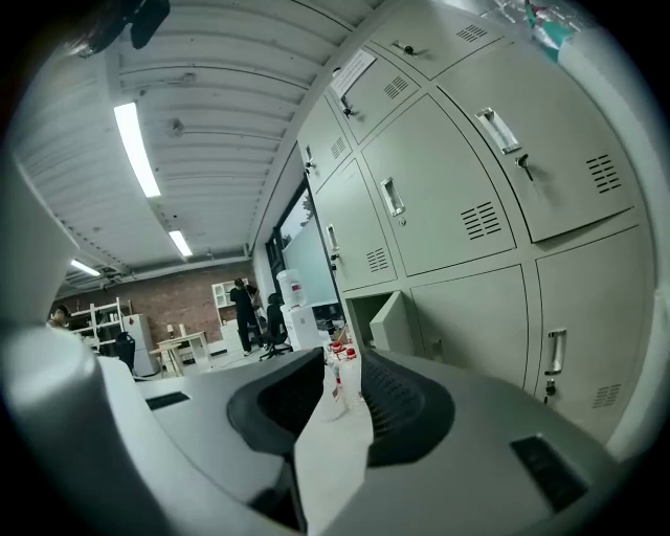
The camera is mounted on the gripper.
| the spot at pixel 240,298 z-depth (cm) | 329.3 |
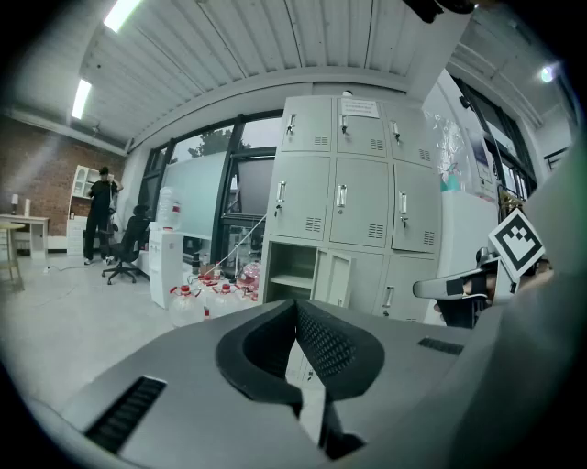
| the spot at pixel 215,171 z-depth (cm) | 173.5 |
